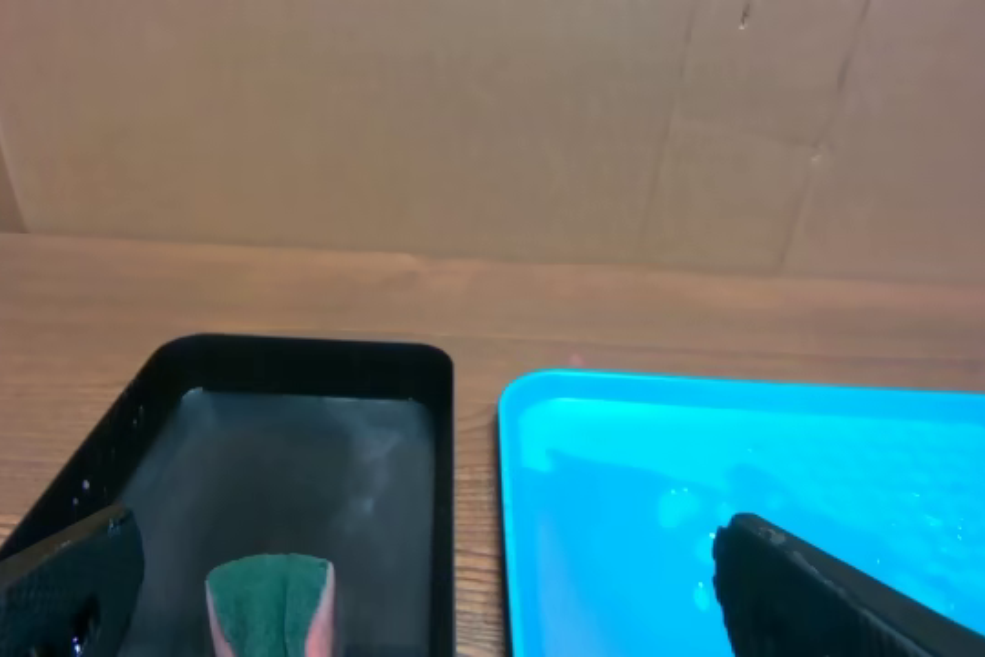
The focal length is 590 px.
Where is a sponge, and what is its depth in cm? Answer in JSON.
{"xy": [269, 590], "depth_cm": 23.8}
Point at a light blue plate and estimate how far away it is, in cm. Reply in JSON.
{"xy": [641, 455], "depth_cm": 35.9}
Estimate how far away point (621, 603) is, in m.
0.272
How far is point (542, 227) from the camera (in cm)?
60.6
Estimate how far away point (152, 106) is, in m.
0.575
